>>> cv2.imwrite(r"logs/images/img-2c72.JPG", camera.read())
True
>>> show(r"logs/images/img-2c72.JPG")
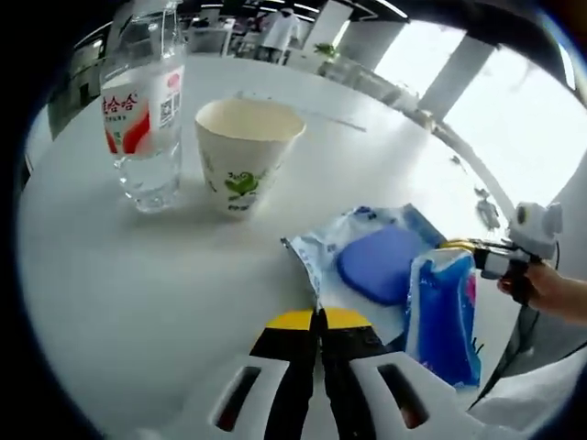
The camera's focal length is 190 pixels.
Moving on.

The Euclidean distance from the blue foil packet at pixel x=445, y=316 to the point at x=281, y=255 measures 15.4 centimetres.
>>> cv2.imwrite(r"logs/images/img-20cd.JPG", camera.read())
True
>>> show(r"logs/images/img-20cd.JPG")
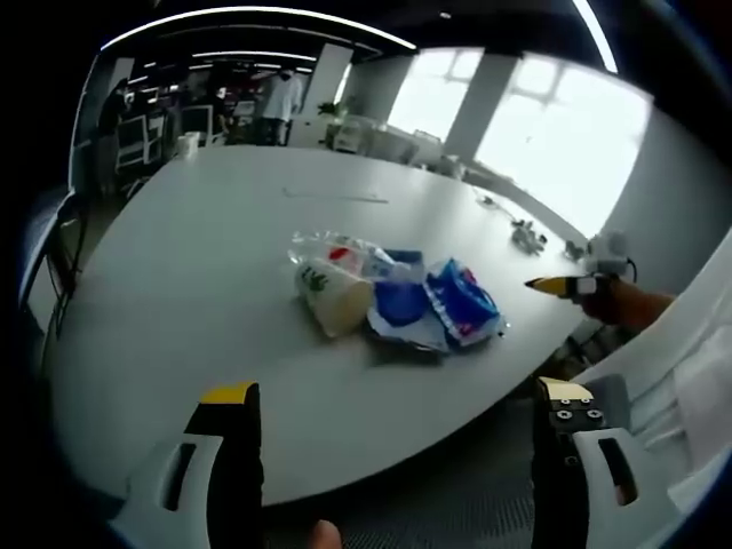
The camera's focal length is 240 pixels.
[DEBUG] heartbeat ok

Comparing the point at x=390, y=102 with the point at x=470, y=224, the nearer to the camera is the point at x=470, y=224.
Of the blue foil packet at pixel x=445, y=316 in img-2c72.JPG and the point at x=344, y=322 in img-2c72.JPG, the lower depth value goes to the point at x=344, y=322 in img-2c72.JPG.
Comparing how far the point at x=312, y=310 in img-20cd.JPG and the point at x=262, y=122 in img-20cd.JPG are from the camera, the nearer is the point at x=312, y=310 in img-20cd.JPG.
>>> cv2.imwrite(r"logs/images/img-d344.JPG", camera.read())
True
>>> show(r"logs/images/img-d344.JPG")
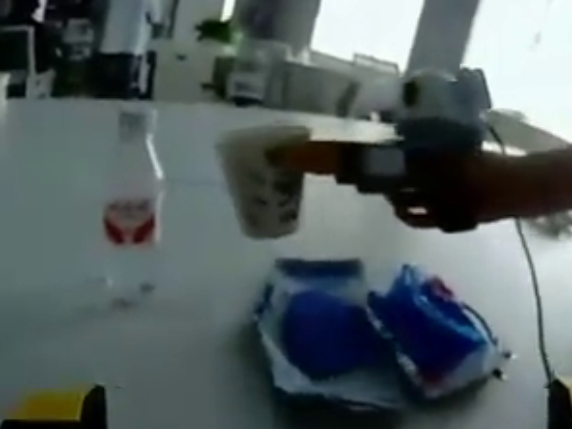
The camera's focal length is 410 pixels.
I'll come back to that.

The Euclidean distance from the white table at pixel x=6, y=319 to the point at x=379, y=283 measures 40.7 centimetres.
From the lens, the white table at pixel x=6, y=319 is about 29.7 centimetres away.
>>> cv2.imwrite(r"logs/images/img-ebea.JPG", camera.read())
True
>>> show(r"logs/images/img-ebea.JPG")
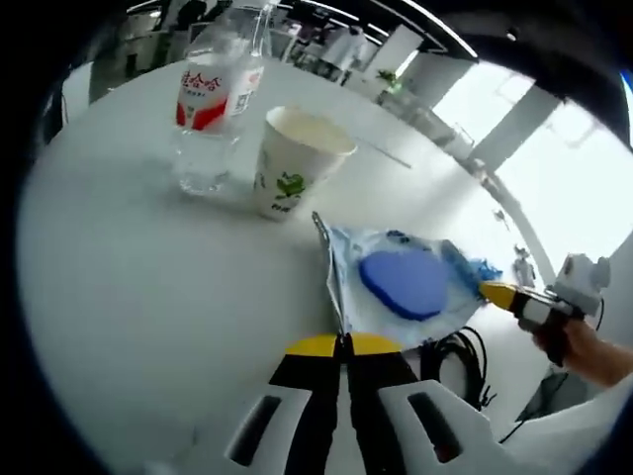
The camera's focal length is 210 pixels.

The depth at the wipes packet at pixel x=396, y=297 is 15.9 centimetres.
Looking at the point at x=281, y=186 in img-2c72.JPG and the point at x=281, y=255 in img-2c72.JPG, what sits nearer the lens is the point at x=281, y=255 in img-2c72.JPG.
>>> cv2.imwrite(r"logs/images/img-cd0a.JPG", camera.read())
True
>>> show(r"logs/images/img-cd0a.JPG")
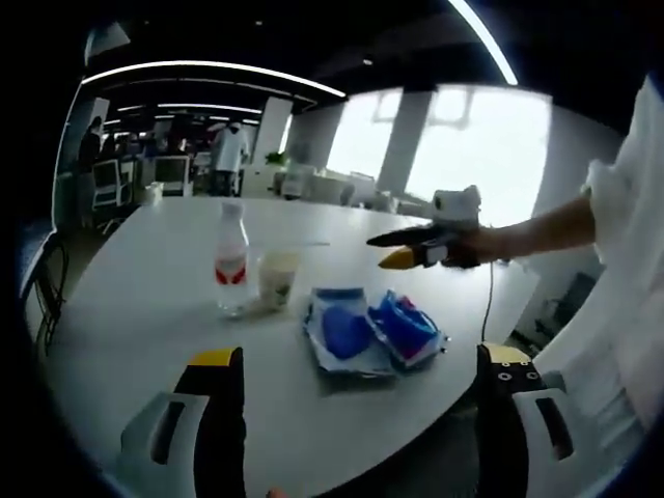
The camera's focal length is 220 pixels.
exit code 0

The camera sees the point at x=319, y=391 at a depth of 23.5 centimetres.
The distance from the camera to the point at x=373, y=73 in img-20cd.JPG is 387.4 centimetres.
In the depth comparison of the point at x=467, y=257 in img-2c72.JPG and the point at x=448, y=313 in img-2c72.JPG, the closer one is the point at x=448, y=313 in img-2c72.JPG.
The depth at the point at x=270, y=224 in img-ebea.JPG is 17.6 centimetres.
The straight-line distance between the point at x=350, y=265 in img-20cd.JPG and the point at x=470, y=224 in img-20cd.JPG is 60.9 centimetres.
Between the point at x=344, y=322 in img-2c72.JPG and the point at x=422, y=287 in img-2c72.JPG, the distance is 10.0 centimetres.
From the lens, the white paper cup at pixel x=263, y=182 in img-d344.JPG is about 30.7 centimetres away.
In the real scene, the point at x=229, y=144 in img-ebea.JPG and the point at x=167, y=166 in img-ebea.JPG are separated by 9.0 centimetres, point to point.
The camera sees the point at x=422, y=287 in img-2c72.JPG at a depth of 14.7 centimetres.
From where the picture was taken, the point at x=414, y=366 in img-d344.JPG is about 32.9 centimetres away.
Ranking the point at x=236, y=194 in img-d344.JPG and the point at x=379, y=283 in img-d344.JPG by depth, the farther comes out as the point at x=379, y=283 in img-d344.JPG.
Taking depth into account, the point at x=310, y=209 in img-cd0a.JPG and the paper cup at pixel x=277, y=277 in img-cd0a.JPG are 84.5 centimetres apart.
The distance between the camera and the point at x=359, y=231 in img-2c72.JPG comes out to 19.1 centimetres.
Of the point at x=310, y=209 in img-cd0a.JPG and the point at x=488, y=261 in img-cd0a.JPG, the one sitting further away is the point at x=310, y=209 in img-cd0a.JPG.
